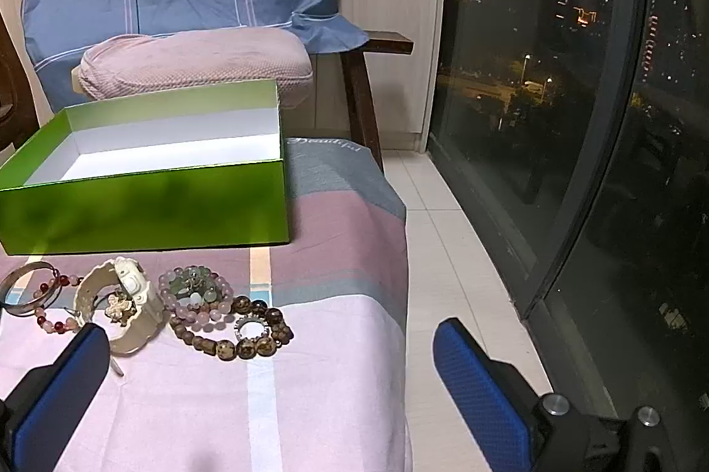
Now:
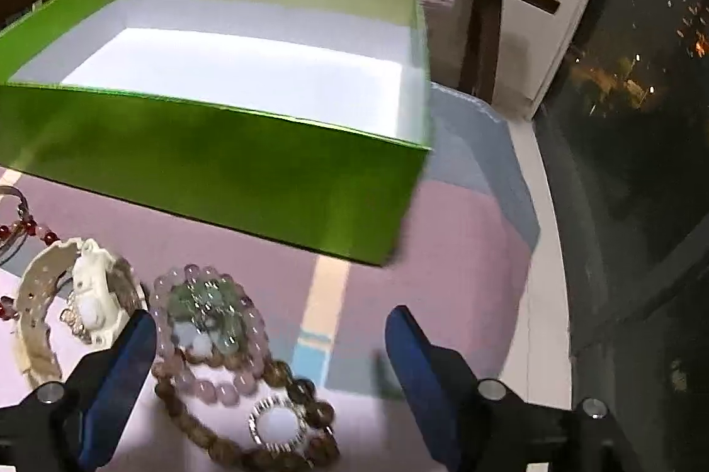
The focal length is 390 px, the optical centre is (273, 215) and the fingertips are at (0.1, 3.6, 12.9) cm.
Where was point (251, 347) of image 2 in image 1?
[224, 294]
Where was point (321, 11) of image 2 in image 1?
[217, 112]
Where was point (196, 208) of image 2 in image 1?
[171, 242]
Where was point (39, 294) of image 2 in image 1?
[85, 309]
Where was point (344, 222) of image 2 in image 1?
[260, 224]
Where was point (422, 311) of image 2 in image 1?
[321, 258]
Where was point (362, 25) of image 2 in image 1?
[247, 114]
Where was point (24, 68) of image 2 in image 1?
[30, 178]
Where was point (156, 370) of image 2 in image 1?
[172, 321]
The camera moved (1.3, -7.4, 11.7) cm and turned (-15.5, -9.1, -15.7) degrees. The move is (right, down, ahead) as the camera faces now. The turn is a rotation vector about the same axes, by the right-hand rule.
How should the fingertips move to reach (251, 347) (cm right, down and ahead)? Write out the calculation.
In image 1: (224, 294)
Lens distortion: small
Corrected for the turn = (224, 294) rotated by (15.5, 9.1, 15.7) degrees = (281, 181)
Disparity in y = 181 - 347 = -166 px
Pixels from centre = 181 - 215 = -34 px
Depth = (focal length · move down - pixels from centre · move ahead) / disparity = (390 · (-7.4) - (-34) · 11.7) / (-166) = (-2886 - (-397.8)) / (-166) = -2488.2 / (-166) = 15.0 cm
Right of the camera ≈ -0.9 cm
Down from the camera ≈ 5.3 cm
Offset = (right, down, depth) - fingertips = (-0.9, 5.3, 15.0) - (0.1, 3.6, 12.9) = (-1.0, 1.7, 2.1) cm
Is that point where the fingertips would close? no
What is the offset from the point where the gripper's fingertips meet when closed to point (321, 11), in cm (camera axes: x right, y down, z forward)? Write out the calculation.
In image 1: (217, 112)
Lens distortion: too large to triangulate
Estimated depth ≈ 28.1 cm
Right of the camera ≈ 3.9 cm
Down from the camera ≈ -16.4 cm
Offset = (right, down, depth) - fingertips = (3.9, -16.4, 28.1) - (0.1, 3.6, 12.9) = (3.8, -20.0, 15.2) cm
Is that point where the fingertips would close? no
